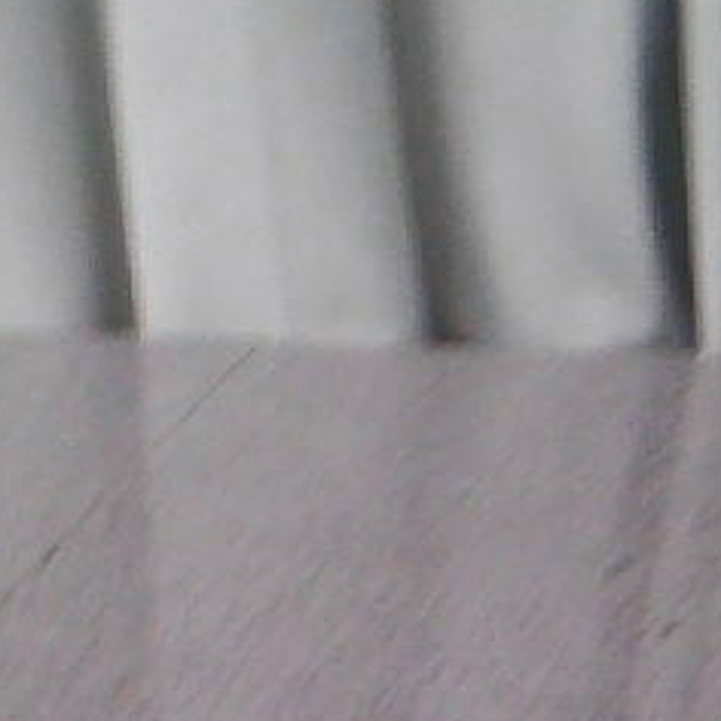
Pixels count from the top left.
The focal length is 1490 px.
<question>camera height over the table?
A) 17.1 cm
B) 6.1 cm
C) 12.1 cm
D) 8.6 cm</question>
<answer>A</answer>
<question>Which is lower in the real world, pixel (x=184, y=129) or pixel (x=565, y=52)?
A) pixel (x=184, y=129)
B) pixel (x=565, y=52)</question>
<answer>A</answer>
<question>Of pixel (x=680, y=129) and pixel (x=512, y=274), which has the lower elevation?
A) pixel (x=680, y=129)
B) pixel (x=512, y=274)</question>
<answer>B</answer>
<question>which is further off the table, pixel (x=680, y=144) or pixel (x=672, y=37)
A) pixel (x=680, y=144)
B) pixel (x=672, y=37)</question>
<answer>B</answer>
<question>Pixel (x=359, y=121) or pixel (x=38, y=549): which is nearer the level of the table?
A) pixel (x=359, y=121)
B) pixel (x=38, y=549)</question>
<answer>B</answer>
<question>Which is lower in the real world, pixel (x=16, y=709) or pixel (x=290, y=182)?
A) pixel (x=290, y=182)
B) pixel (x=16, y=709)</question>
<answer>B</answer>
